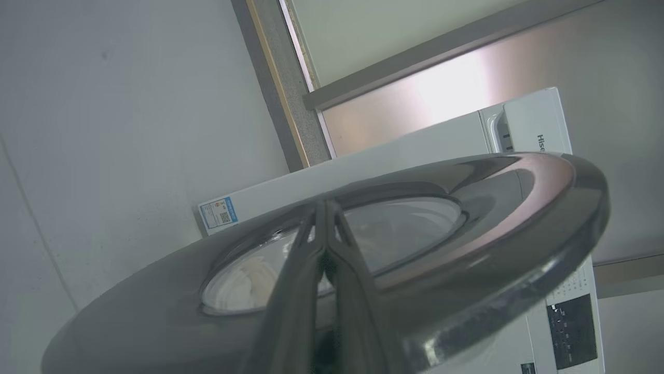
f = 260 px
(1) Distance, the point at (496, 116) to the point at (72, 188), in millimeters? Tell me briefly.
Solution: That's roughly 816 mm.
(2) Distance, the point at (75, 52) to the point at (260, 204), in millimeters? Tell me briefly.
Solution: That's roughly 527 mm.
(3) Distance, the point at (446, 139) to the point at (54, 158), in millimeters? Tell me briefly.
Solution: That's roughly 738 mm.
(4) What distance separates the point at (101, 53) from the camera, in millimeters? Tell me briefly.
Solution: Looks like 582 mm.
(5) Tell me the distance from the camera to the point at (446, 139). I need it in millimeters. Tell me briefly.
Solution: The point at (446, 139) sits about 455 mm away.
(6) Depth estimate for the point at (72, 188), please. I need it in millimeters. Tell me briefly.
Solution: It's about 482 mm away.
(7) The point at (496, 116) — depth, in millimeters? Tell me briefly.
Solution: Estimated at 444 mm.
(8) At what distance from the camera does the point at (75, 52) appear, in millimeters? Tell me briefly.
Solution: The camera is 526 mm from the point at (75, 52).
